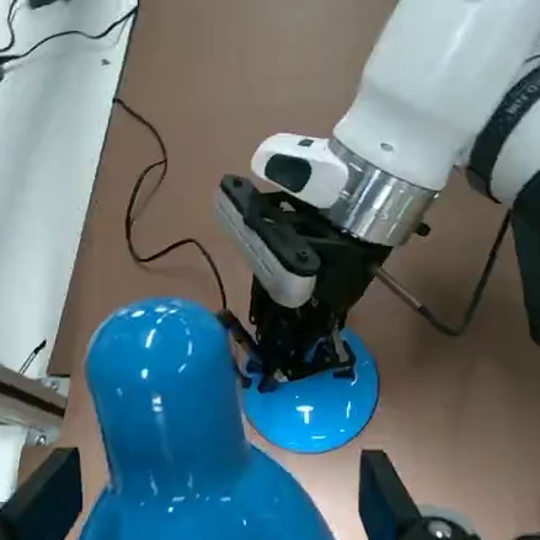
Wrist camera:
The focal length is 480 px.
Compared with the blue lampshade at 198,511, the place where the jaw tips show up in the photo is higher.
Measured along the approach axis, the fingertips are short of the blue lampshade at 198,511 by 0.2 in.
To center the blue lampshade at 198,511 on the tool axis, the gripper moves 0.4 in to the left and 0.9 in down.
